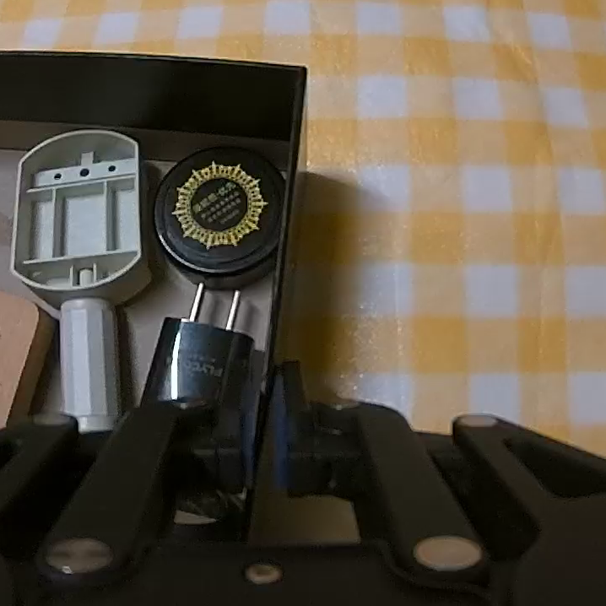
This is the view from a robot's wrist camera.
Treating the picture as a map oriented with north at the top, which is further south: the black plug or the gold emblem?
The black plug
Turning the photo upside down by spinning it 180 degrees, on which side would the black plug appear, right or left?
Right
